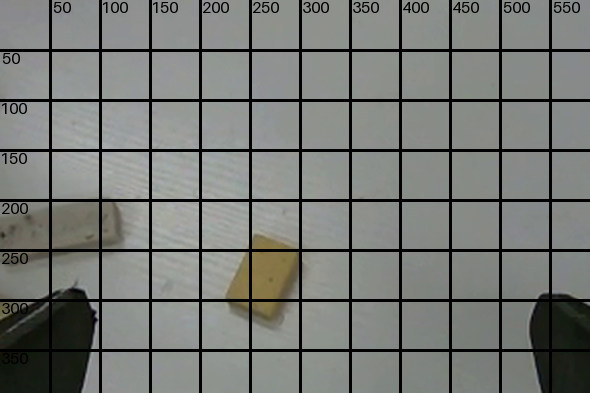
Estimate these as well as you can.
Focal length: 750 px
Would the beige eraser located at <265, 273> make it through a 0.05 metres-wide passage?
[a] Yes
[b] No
[a]
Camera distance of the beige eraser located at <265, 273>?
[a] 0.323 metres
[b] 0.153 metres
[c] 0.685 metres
[a]
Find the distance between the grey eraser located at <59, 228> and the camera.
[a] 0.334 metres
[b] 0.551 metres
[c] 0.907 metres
[a]
